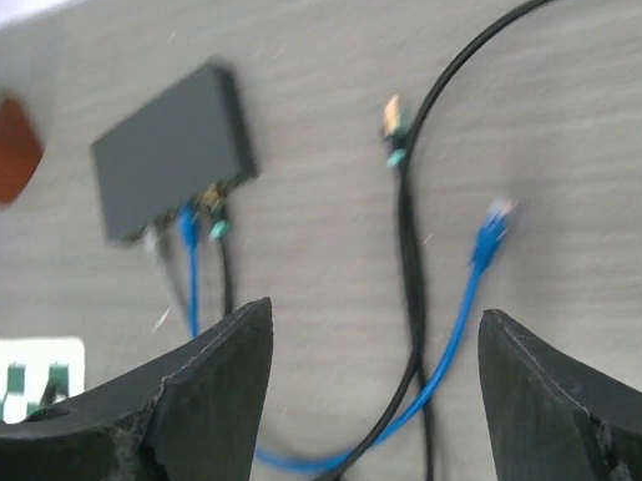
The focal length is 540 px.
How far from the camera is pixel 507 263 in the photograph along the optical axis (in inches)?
12.58

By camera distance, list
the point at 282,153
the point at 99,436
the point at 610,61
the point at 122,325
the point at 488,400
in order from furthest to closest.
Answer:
the point at 122,325
the point at 282,153
the point at 610,61
the point at 488,400
the point at 99,436

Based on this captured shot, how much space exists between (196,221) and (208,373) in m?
0.375

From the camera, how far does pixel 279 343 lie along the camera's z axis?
410mm

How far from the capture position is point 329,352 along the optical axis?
0.385 m

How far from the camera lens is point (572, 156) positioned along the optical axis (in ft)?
0.998

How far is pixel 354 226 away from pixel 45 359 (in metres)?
0.377

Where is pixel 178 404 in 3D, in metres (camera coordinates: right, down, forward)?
(-0.022, 0.025, 0.085)

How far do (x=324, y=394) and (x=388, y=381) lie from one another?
0.052 meters

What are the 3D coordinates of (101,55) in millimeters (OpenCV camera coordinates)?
(-217, -185, 569)

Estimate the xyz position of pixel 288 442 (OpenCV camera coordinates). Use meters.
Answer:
(-0.023, 0.149, 0.396)

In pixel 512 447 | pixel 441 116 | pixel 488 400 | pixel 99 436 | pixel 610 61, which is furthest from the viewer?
pixel 441 116

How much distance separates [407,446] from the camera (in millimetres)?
345

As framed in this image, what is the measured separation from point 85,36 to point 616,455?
0.642 meters

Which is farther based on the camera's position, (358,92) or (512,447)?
(358,92)

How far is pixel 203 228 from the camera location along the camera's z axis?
46.2 centimetres

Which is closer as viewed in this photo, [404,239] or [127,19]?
[404,239]

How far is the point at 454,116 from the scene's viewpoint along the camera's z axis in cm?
34.9

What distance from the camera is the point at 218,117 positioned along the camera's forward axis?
43.4 cm

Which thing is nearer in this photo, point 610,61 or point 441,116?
point 610,61

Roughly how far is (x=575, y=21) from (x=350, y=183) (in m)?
0.177

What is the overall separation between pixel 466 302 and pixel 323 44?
0.226 m

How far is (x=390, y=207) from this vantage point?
369 mm
